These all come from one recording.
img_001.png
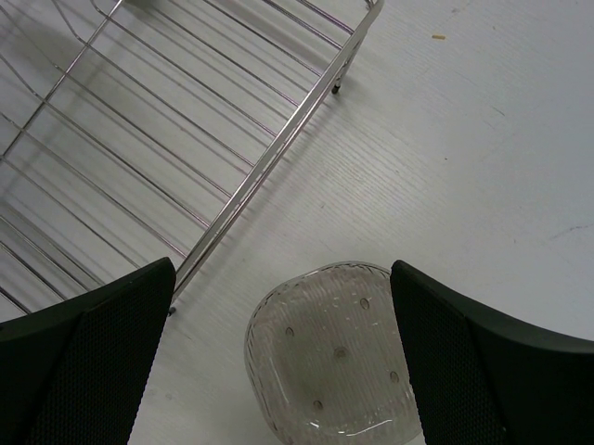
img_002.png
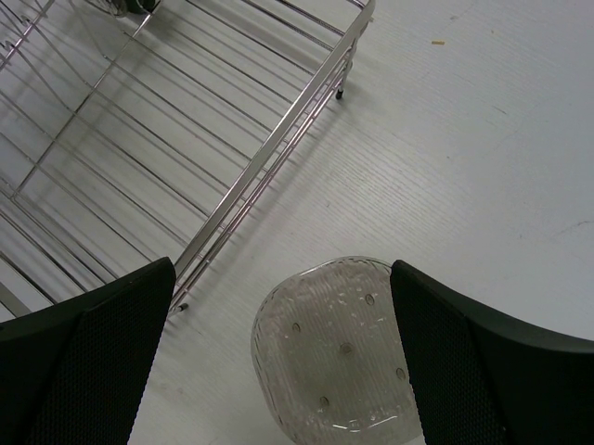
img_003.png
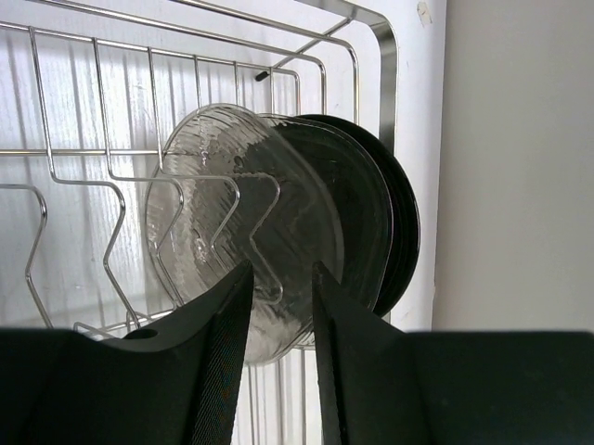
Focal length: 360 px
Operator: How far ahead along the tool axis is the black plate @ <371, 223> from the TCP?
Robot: 1.8 inches
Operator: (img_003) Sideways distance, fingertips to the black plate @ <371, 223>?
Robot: 1.8 inches right
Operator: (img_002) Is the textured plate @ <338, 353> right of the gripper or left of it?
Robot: right
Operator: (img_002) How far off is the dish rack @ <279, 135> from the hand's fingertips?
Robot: 4.2 inches
